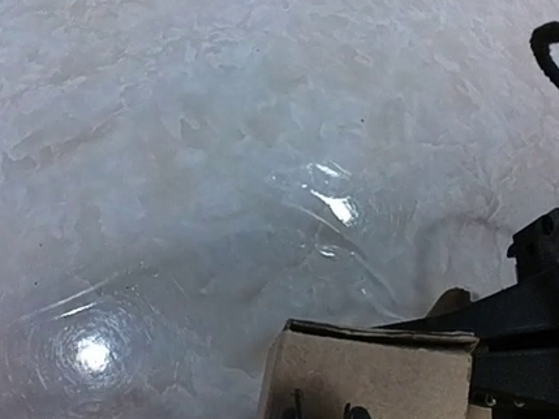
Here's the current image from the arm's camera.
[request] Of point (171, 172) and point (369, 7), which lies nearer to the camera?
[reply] Point (171, 172).
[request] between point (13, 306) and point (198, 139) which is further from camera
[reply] Point (198, 139).
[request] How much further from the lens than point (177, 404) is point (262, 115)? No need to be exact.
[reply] 8 centimetres.
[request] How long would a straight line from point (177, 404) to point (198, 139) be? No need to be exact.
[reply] 15 centimetres.
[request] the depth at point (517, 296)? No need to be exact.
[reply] 13 centimetres.
